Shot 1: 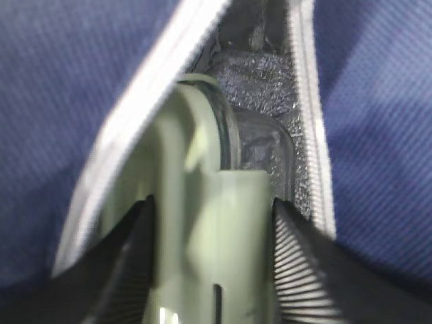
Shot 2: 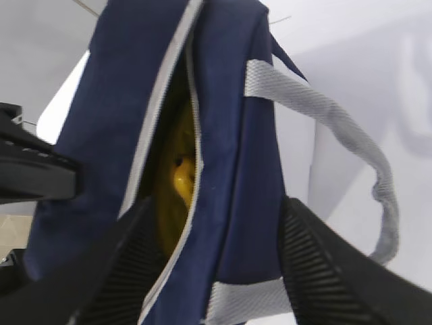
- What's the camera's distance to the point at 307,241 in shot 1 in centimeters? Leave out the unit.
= 9
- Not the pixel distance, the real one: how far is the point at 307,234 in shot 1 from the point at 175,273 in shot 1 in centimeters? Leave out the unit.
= 4
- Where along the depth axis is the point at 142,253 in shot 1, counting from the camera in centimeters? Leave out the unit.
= 9
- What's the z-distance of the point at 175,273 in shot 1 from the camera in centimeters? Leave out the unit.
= 10
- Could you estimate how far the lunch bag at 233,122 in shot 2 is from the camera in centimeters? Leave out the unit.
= 17
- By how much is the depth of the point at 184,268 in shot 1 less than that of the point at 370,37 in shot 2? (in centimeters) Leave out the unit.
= 27
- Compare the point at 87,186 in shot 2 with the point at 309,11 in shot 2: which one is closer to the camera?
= point at 87,186 in shot 2
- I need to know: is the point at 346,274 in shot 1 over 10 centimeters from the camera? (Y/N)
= N
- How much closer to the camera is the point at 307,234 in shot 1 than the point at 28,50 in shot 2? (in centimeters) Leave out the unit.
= 82
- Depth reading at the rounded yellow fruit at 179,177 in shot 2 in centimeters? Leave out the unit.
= 25
